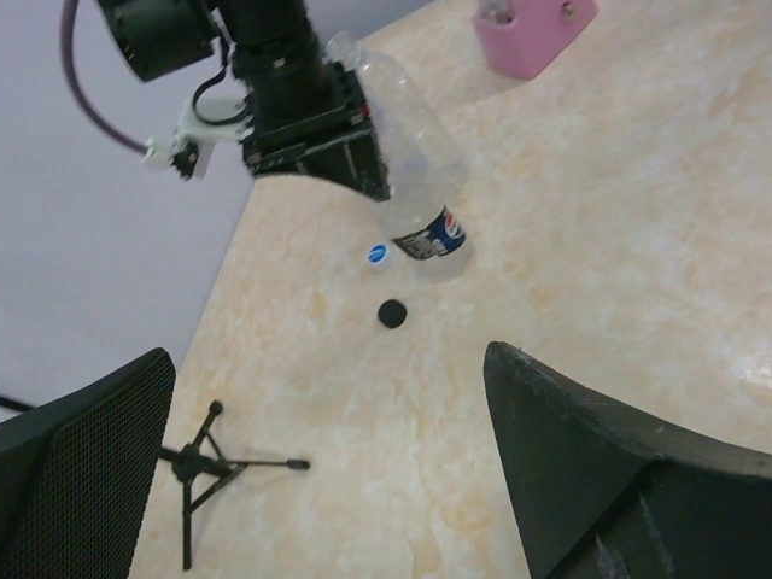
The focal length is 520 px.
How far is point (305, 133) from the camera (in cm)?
37.4
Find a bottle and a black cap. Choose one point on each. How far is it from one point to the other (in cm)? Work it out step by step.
Bottle: pixel (437, 232), depth ≈ 46.6 cm
Black cap: pixel (391, 310), depth ≈ 54.2 cm
Difference in the image plane ≈ 8.0 cm
Depth difference = 54.2 − 46.6 = 7.6 cm
Straight-line distance = √(difference in the image plane² + depth difference²) = √(8.0² + 7.6²) = 11.0 cm
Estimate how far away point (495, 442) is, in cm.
41.6
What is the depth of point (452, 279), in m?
0.523
